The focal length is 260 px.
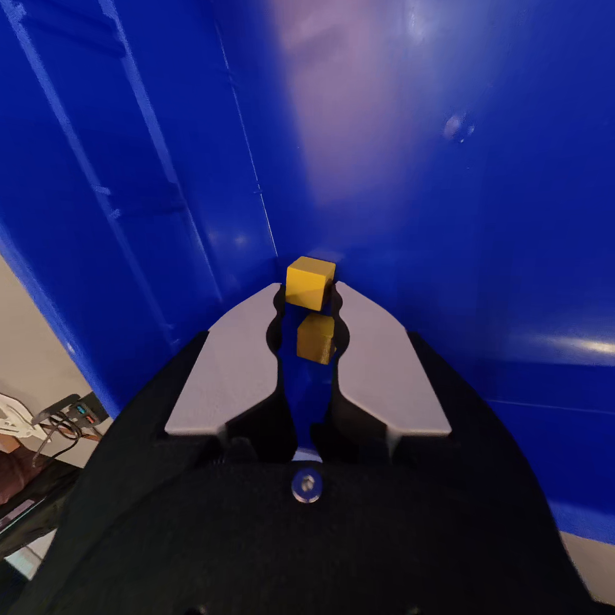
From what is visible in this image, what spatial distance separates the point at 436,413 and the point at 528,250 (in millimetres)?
87

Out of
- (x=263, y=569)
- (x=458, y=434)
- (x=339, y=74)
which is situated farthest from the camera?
(x=339, y=74)

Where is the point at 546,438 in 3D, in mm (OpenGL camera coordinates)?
(109, -60, -117)

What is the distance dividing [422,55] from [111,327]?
0.141m

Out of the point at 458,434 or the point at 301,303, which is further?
the point at 301,303

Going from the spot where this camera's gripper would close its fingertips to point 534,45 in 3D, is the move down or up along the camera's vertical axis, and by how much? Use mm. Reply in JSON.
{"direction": "up", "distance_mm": 74}

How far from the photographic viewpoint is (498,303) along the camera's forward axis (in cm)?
11.9

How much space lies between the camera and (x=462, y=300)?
0.407 feet

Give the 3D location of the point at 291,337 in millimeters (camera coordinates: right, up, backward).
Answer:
(-9, -18, -155)

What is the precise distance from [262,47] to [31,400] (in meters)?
0.920

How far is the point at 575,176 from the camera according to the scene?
0.301 feet

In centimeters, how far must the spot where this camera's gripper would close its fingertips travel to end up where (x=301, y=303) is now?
1.3

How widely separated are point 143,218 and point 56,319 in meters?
0.039

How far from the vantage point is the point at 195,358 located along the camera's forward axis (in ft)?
0.268

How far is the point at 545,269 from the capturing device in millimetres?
106

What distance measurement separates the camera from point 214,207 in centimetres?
11.1

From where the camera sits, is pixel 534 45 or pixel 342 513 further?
pixel 534 45

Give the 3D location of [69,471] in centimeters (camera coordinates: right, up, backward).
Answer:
(-132.1, -90.9, -143.5)

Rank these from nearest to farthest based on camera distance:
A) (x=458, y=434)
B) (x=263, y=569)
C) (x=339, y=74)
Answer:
(x=263, y=569), (x=458, y=434), (x=339, y=74)

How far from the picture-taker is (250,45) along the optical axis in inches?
4.44

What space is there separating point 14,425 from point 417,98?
119.9 cm

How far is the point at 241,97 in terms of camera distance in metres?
0.123

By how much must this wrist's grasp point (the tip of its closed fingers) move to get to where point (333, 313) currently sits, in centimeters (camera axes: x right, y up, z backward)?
(1.2, -1.3, 2.2)

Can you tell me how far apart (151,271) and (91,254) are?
0.017 m

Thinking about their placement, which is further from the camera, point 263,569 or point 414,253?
point 414,253

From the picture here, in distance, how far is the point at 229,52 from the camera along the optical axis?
0.116 meters

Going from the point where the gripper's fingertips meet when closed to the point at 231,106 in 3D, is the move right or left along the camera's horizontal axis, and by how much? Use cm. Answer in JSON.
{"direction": "left", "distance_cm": 3.6}
